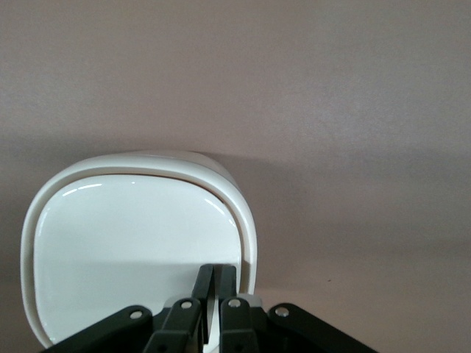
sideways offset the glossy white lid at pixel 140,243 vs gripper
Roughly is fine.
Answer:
Left: 4 cm
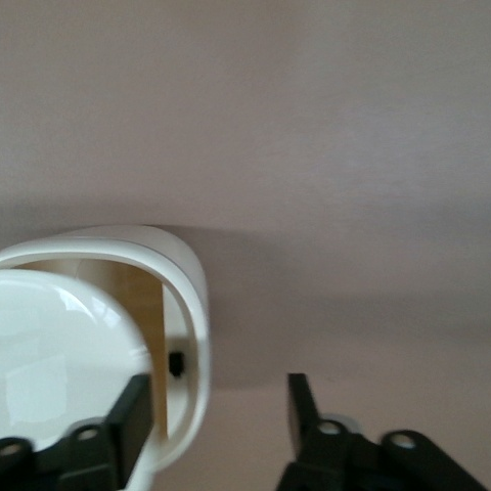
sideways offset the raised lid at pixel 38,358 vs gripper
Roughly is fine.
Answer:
Left: 9 cm
